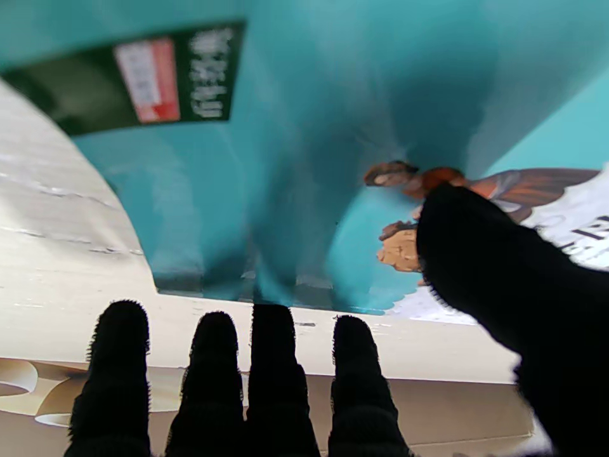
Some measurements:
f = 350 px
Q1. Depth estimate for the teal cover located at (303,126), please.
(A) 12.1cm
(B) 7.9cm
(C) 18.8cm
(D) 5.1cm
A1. B

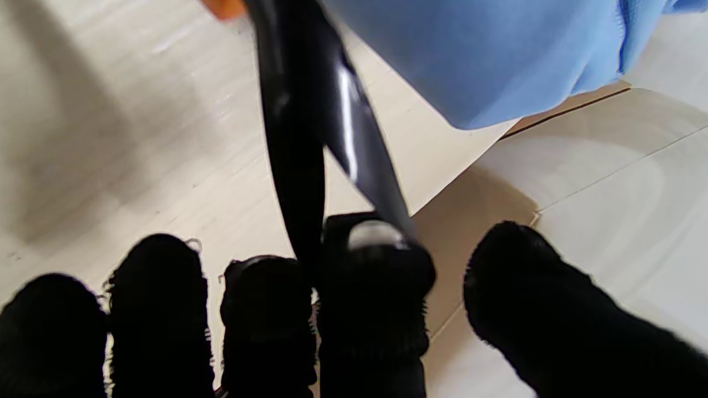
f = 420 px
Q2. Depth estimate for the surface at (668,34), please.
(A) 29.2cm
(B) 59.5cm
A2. B

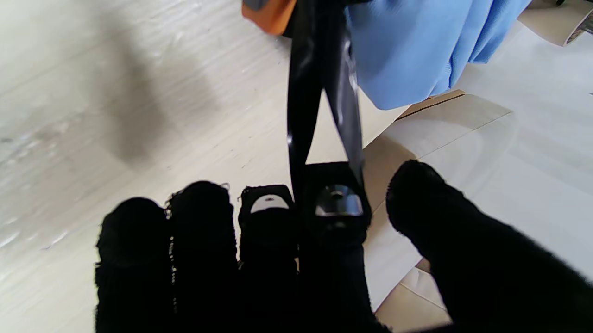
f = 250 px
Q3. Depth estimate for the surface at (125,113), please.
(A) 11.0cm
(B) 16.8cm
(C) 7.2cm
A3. A

